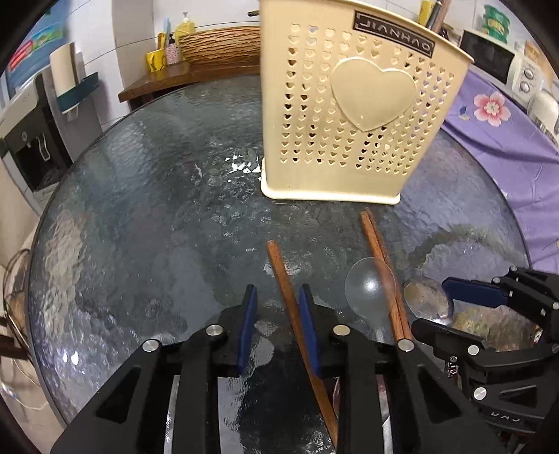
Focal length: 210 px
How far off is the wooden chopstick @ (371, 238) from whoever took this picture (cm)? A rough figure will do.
I'd say 16 centimeters.
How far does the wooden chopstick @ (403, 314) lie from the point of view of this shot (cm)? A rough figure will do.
About 12 centimeters.
